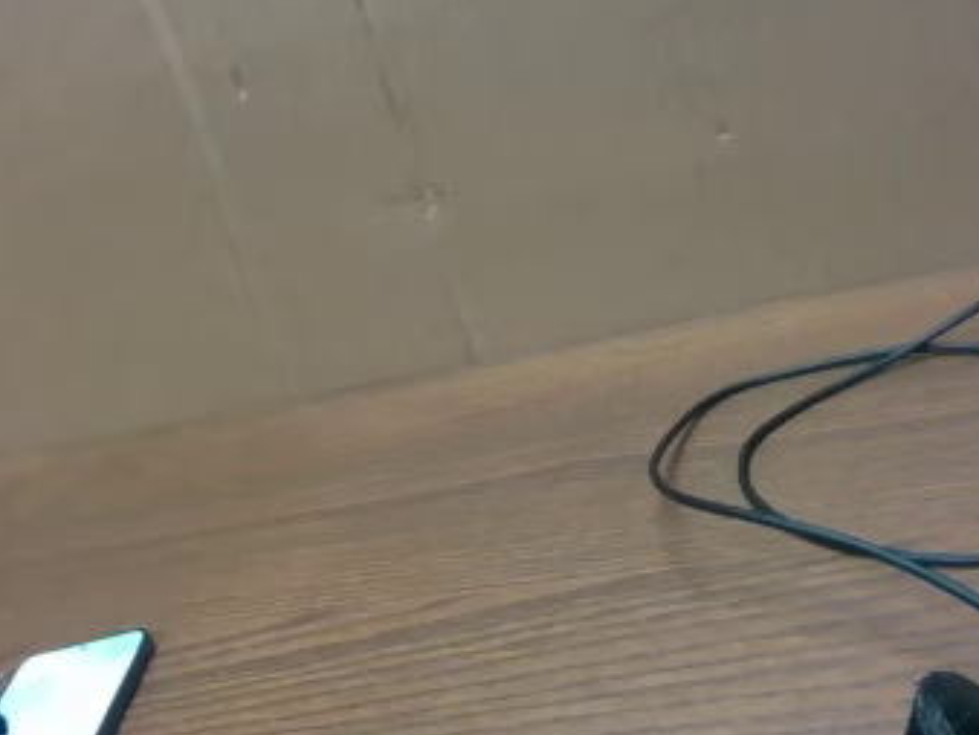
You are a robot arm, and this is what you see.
To set a sponge in the opposite half of the image from the phone seen at column 70, row 690, should the robot put it in the left or right half?
A. right
B. left

A.

Suppose a hand presses on the camera-view right side of the phone seen at column 70, row 690 and shoves it sideways; will the phone seen at column 70, row 690 go away from the gripper or toward the gripper?
A. away from the gripper
B. toward the gripper

A.

